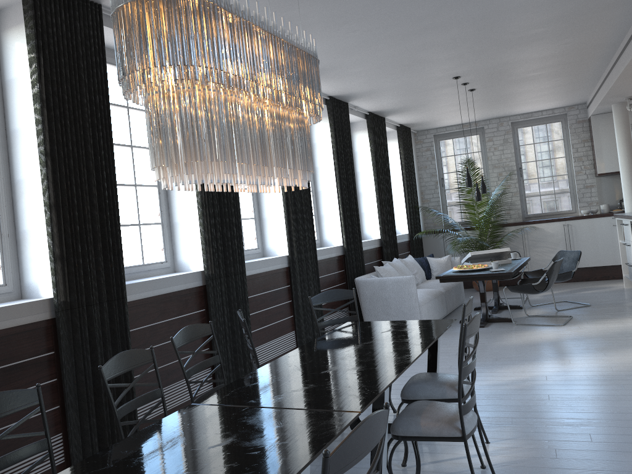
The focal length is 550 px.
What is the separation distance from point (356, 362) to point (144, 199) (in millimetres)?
2690

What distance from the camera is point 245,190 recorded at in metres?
6.32

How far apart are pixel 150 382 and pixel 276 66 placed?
288 cm

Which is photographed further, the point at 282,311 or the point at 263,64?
the point at 282,311

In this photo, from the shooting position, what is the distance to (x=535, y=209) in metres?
10.9

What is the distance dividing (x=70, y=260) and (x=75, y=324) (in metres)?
0.42

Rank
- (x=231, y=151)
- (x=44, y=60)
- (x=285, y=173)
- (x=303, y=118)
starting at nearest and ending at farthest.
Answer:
1. (x=231, y=151)
2. (x=285, y=173)
3. (x=303, y=118)
4. (x=44, y=60)

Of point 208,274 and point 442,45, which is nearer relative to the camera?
point 208,274

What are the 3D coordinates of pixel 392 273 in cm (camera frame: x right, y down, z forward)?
(109, 83, 779)

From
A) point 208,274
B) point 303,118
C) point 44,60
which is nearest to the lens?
point 303,118

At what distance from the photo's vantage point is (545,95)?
9285mm

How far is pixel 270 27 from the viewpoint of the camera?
2.40 metres

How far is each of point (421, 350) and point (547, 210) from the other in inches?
338

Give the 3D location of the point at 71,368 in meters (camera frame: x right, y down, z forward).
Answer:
(-1.59, 1.00, 3.56)

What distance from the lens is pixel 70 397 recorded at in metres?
3.53

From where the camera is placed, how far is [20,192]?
12.1ft

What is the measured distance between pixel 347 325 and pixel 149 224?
1.98 m

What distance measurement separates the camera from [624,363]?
4.83m

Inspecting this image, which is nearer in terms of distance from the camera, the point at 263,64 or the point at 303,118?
the point at 263,64

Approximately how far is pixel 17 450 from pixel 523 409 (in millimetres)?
3284

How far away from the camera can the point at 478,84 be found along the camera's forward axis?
7.90m

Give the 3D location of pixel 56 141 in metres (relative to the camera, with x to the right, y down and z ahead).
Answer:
(-1.72, -0.49, 3.63)

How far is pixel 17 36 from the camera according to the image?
3679 millimetres
